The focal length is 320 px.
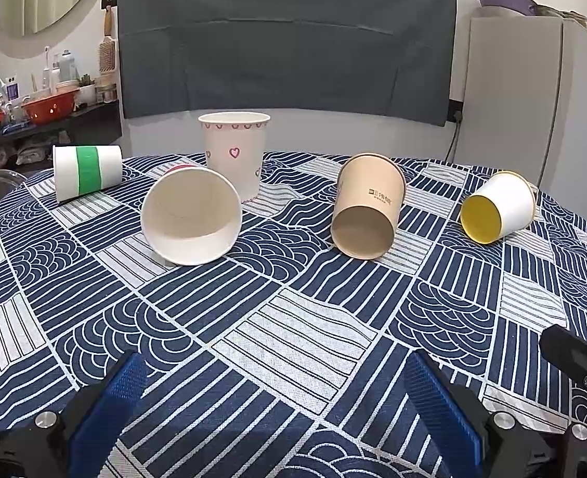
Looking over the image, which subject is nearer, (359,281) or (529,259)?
(359,281)

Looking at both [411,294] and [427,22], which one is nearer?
[411,294]

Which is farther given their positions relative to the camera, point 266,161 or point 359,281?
point 266,161

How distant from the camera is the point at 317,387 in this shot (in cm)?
15.0

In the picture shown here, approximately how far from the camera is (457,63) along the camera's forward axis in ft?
3.130

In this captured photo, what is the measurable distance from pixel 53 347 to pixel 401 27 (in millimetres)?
1185

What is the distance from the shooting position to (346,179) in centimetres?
26.9

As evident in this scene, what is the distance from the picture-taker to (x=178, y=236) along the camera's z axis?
0.235 metres

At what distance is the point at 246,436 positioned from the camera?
124 mm

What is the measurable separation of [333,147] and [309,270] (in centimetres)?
91.3

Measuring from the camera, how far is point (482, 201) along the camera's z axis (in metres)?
0.285

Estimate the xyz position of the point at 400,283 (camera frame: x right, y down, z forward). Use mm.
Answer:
(81, 33, 232)

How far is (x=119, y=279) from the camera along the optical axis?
0.693 feet

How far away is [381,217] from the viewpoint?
23.1 centimetres

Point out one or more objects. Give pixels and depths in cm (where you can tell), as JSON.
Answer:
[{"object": "patterned table", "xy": [274, 340], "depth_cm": 17.7}, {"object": "cluttered shelf", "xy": [30, 116], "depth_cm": 59.8}, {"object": "fridge", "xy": [545, 100]}, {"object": "dark cloth-covered panel", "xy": [285, 33], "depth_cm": 85.8}, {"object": "green-banded cup", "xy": [87, 173], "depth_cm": 31.9}, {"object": "brown cup", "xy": [368, 204], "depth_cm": 23.1}]

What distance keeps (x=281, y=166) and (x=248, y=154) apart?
132mm

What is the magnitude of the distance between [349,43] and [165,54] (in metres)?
0.586

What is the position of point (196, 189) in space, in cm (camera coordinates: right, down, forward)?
(-6.9, -3.6, 22.2)
